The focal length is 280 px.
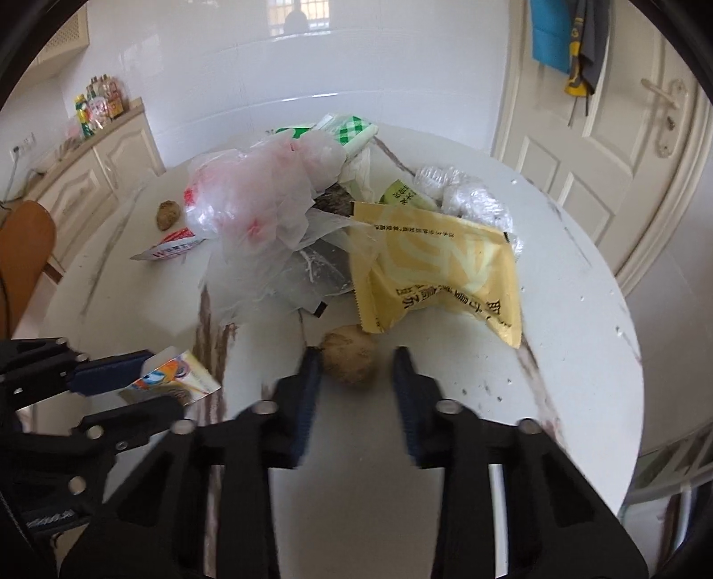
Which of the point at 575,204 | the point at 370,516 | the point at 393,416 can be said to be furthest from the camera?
the point at 575,204

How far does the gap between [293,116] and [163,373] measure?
121.5cm

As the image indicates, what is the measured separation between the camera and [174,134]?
946 mm

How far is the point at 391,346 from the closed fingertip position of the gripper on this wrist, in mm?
20

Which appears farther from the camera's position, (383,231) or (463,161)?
(463,161)

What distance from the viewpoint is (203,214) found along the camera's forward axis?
13.5 cm

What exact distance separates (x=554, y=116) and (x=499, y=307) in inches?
43.12

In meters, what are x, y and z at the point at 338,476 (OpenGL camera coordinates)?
(-0.006, -0.079, -0.096)

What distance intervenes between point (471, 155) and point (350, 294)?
9.69 inches

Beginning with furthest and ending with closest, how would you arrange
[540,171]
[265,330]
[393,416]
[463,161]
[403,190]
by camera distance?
[540,171] > [463,161] > [403,190] > [265,330] > [393,416]

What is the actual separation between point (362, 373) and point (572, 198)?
1054 millimetres

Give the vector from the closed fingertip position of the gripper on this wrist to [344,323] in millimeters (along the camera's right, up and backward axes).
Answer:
(-6, 18, -14)

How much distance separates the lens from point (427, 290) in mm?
136

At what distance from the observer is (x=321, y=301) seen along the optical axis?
151 mm

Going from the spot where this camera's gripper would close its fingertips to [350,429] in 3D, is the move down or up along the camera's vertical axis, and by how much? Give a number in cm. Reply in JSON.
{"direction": "down", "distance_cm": 2.5}

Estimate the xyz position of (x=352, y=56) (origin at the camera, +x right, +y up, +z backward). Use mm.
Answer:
(-1, 943, -820)

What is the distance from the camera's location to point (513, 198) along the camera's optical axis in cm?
21.8

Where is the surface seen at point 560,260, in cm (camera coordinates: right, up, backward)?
(16.0, 2.1, -16.7)

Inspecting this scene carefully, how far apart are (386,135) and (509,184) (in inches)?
6.47

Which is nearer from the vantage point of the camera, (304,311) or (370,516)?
(370,516)

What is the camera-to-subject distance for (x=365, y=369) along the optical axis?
0.391 ft

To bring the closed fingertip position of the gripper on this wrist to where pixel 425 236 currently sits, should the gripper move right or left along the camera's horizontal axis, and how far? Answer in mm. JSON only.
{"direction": "right", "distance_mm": 38}

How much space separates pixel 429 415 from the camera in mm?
76

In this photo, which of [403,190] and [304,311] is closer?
[304,311]

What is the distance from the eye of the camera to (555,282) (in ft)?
0.506

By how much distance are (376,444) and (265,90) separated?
125.7 centimetres

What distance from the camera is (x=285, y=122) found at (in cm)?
102.6
